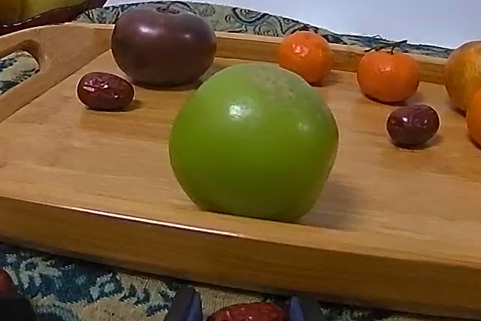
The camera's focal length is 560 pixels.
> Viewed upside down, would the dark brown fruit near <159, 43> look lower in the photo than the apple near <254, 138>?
yes
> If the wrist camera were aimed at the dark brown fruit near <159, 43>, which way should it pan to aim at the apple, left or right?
right
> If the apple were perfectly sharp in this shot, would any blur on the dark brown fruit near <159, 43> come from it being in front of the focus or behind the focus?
behind the focus
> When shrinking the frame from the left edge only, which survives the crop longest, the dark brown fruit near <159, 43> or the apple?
the apple
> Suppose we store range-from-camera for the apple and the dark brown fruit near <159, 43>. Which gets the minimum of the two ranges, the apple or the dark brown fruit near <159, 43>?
the apple
